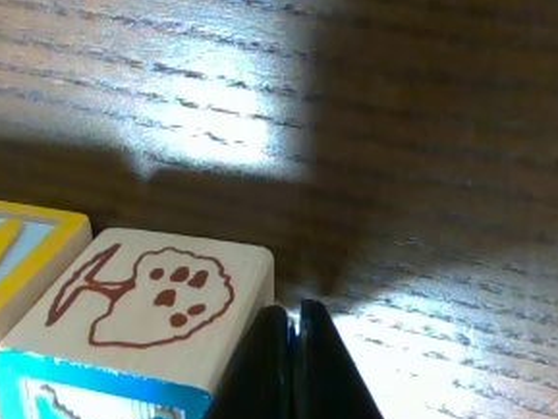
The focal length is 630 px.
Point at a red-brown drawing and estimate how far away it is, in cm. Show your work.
Pixel: (176, 294)
Edge pixels: (60, 291), (231, 302)
Size in the image = sqrt((231 - 60)**2 + (302 - 291)**2) = 171 px
Real size ~ 2.6 cm
Depth = focal length * real size / size in the image = 630 * 2.6 / 171 = 9.6 cm
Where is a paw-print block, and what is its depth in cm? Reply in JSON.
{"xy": [112, 358], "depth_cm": 8.2}
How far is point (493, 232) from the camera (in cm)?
9.0
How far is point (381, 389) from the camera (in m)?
0.104
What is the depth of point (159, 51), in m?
0.091
